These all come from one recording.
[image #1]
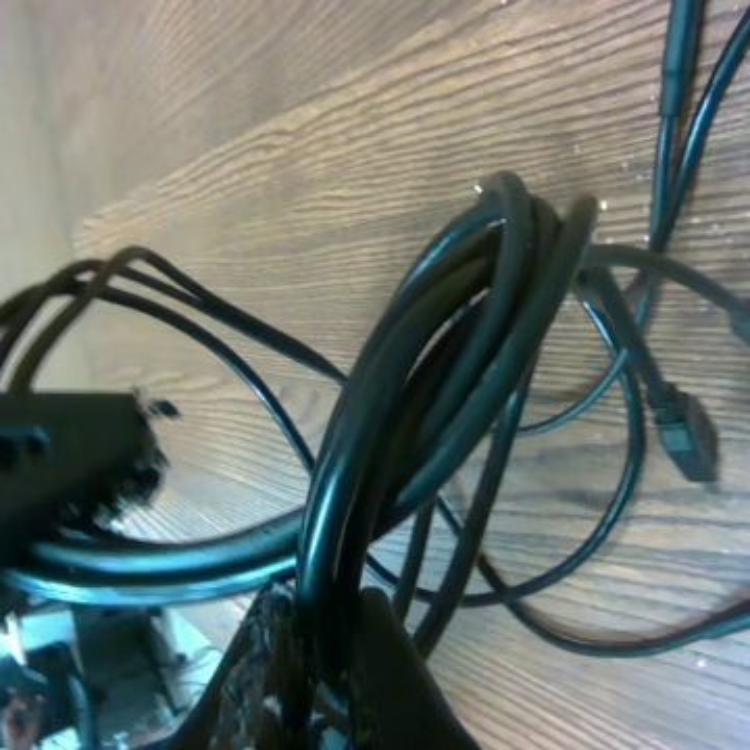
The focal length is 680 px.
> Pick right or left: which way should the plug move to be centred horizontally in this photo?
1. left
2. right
1. left
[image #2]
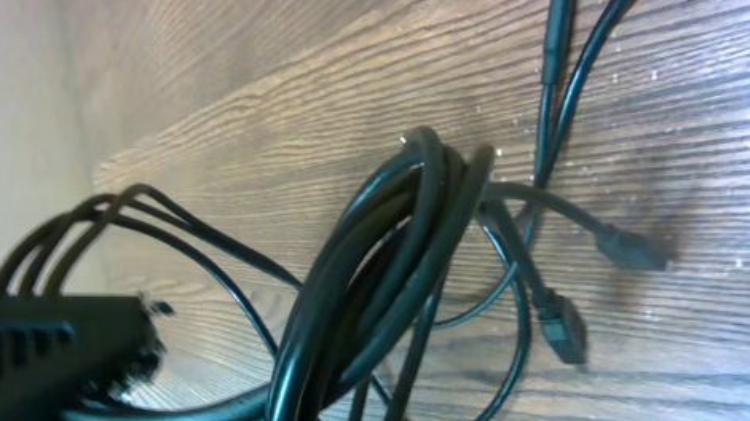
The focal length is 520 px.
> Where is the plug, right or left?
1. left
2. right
2. right
